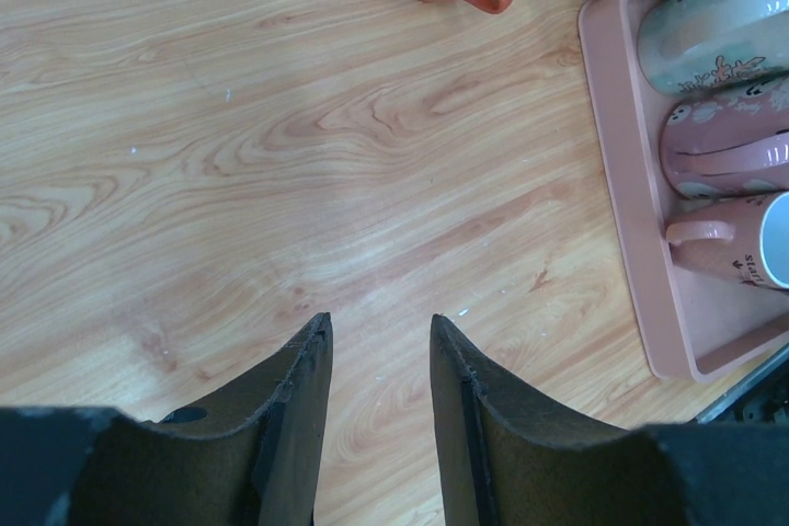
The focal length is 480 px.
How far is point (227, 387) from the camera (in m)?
0.089
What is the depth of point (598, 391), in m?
0.412
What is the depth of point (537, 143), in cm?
37.5
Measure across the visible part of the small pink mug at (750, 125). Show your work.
Physical size ≈ 8.0 cm
Opposite edges: (748, 84), (754, 194)
Size in the image = √((754 − 748)² + (194 − 84)²) = 110 px
